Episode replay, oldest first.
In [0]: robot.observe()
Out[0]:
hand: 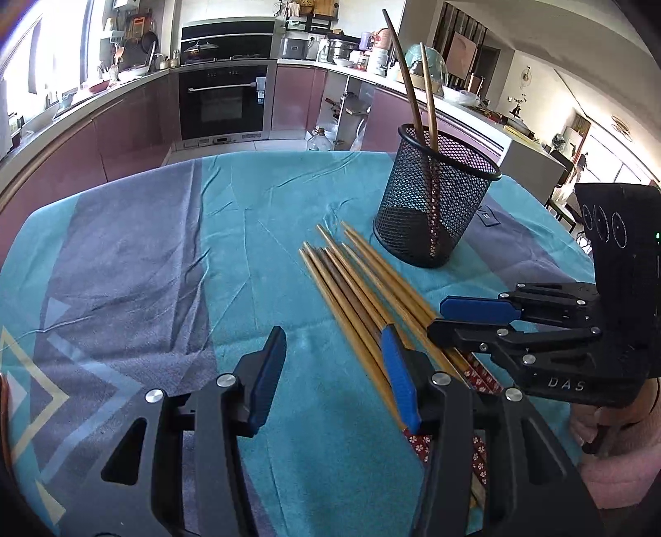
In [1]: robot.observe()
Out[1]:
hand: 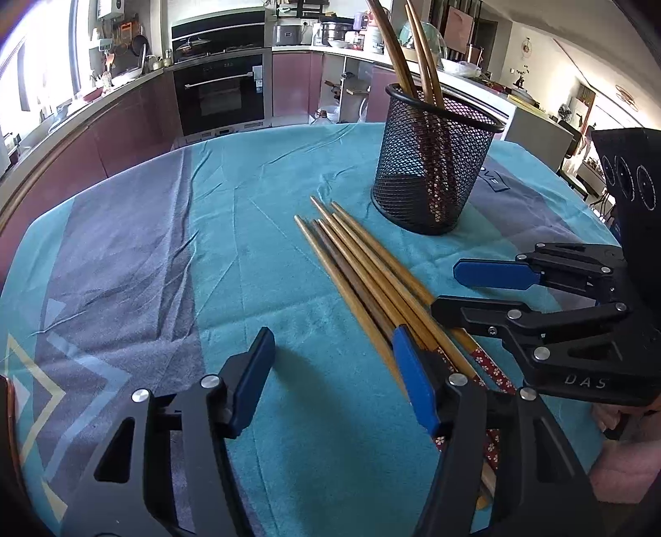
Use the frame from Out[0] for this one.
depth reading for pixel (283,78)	65.7 inches
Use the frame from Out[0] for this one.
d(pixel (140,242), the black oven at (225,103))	84.4 inches
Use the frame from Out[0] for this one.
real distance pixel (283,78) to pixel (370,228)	84.8 inches
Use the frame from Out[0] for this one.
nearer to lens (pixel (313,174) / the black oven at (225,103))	pixel (313,174)
